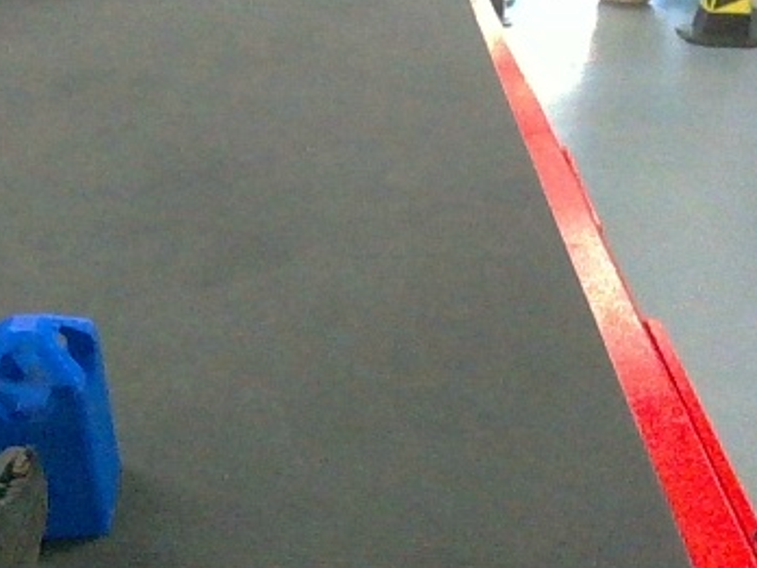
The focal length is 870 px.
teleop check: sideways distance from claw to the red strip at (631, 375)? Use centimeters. Maybe 15.8 cm to the right.
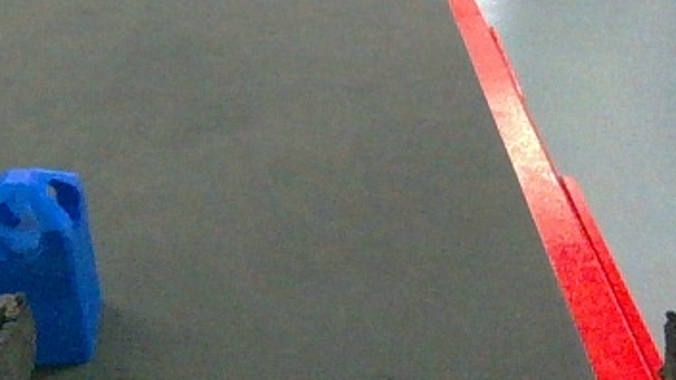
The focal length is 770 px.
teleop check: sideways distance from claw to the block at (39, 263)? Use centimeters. Maybe 11.2 cm to the left.
